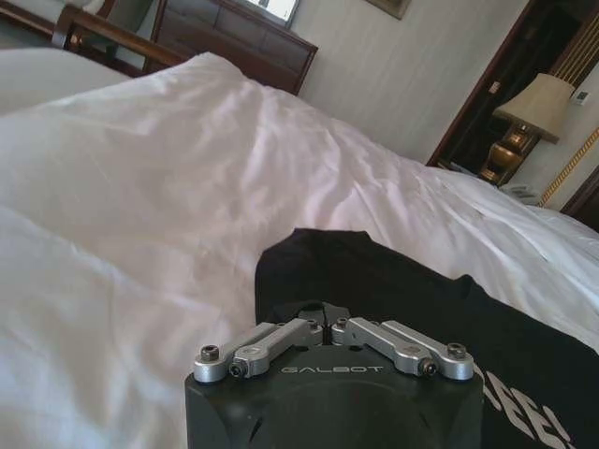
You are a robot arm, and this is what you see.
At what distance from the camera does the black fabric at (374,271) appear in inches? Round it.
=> 16
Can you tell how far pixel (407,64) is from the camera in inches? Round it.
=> 130
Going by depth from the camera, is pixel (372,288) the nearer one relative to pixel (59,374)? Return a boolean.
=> false
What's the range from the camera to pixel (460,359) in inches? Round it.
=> 5
